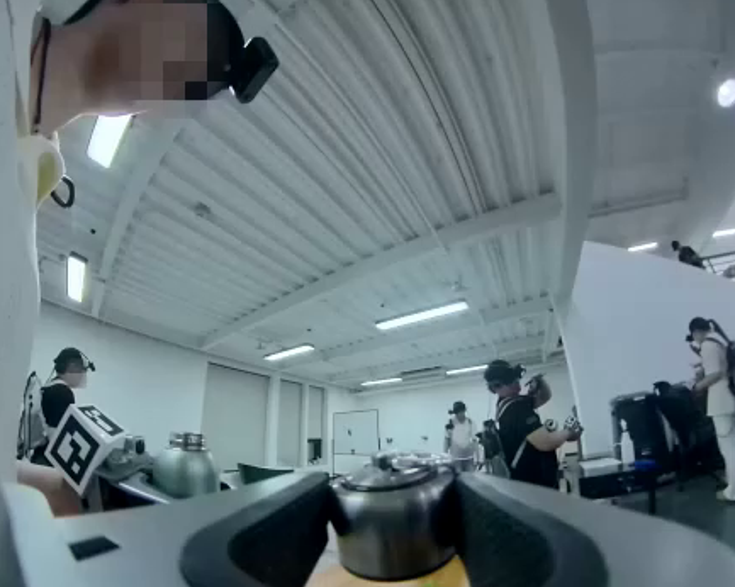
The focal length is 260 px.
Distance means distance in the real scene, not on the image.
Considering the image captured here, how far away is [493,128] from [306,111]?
1.11 m

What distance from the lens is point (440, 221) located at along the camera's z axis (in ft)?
6.96

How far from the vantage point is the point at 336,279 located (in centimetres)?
264.8

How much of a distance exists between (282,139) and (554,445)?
237.3 cm

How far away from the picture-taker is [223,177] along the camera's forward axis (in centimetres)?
170.5

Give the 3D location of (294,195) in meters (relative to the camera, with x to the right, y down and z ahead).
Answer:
(-0.546, -0.737, 1.899)

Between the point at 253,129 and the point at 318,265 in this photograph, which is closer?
the point at 253,129

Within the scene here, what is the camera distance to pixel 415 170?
1.73 meters

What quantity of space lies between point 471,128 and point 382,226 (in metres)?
1.02

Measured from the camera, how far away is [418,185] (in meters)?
1.83

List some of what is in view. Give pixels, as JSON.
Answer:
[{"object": "lid", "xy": [391, 472]}]

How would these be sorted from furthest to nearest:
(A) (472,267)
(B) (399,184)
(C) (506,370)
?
(A) (472,267), (B) (399,184), (C) (506,370)

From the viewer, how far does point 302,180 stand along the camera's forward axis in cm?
178.8

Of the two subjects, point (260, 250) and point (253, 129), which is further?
point (260, 250)

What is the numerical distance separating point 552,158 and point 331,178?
5.083 ft

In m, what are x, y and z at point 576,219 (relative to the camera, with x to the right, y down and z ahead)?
(1.610, -0.652, 1.658)

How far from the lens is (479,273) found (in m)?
2.70

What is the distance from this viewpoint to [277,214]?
6.703 ft
